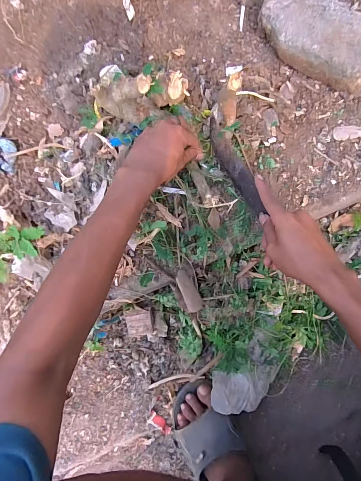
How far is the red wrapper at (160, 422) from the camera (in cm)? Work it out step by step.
Opposite edges: (149, 416), (171, 430)
True size: about 4.8 cm
Size in pixels = sqrt((171 - 149)^2 + (430 - 416)^2) = 26 px
Focal length: about 310 px
Depth = focal length * true size / size in pixels = 310 * 4.8 / 26 = 57.2 cm
